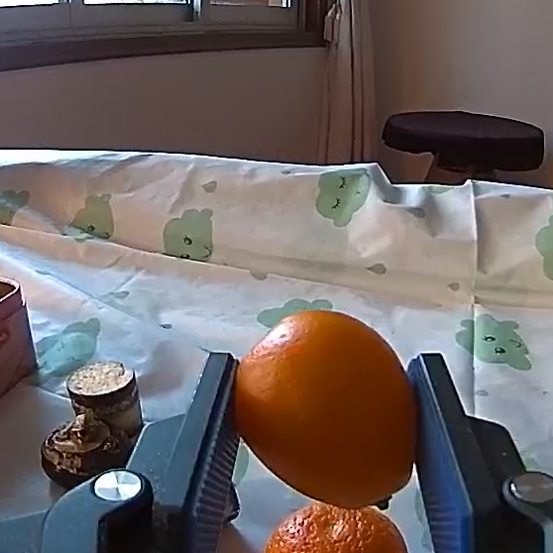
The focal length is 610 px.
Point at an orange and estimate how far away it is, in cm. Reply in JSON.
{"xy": [325, 407], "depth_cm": 10.1}
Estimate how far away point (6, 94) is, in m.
1.313
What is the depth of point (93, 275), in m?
0.425
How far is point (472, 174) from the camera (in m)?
2.117
